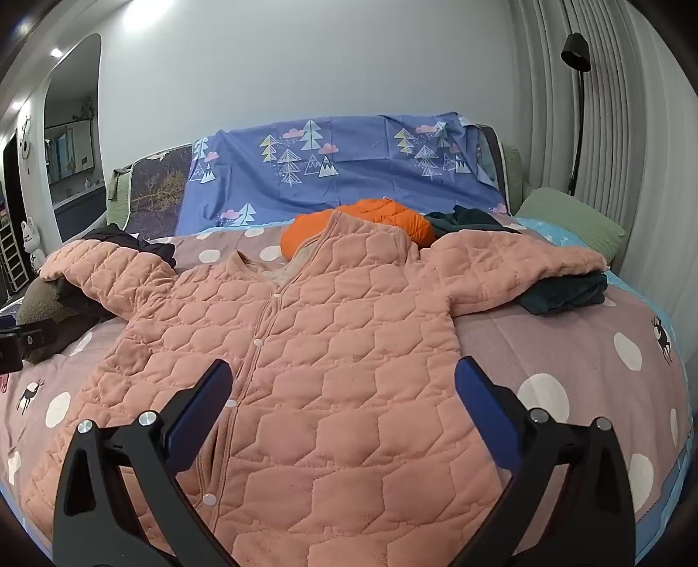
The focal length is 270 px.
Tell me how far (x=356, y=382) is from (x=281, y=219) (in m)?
0.91

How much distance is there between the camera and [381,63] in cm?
98.5

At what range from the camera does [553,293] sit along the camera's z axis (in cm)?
28.8

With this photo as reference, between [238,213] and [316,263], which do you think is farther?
[238,213]

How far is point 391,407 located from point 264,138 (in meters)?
1.22

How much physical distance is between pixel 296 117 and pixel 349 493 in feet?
4.46

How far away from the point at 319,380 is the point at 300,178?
1.00 m

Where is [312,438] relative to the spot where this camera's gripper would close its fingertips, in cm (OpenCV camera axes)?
(-2.9, 8.6, 5.8)

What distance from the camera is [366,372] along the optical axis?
244 mm

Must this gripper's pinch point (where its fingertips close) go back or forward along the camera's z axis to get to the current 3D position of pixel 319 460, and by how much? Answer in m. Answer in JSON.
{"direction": "forward", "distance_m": 0.042}

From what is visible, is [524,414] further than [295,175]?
No

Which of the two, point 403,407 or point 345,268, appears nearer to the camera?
point 403,407

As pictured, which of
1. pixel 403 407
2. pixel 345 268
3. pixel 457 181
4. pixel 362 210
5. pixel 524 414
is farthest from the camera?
pixel 457 181

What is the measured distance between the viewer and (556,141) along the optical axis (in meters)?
0.87

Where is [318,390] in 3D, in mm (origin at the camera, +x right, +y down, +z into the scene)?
(-26, 96, 232)

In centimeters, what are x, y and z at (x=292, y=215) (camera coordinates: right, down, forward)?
(-21.8, -28.0, 103.9)

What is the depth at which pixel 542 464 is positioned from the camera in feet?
0.14

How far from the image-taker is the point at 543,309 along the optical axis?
0.945 ft

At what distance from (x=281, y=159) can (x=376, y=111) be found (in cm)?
51.8

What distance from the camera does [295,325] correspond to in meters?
0.33

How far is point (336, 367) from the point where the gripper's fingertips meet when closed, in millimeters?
135

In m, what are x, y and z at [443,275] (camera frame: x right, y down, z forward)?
(0.132, -0.013, 0.354)

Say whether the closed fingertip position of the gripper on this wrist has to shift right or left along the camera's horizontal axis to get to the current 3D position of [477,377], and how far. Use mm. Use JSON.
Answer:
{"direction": "right", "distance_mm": 49}

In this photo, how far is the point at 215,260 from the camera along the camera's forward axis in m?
0.72

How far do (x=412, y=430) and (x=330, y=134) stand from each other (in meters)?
1.17

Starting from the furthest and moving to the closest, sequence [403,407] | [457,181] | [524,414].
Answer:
1. [457,181]
2. [403,407]
3. [524,414]

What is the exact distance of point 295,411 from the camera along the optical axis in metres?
0.21
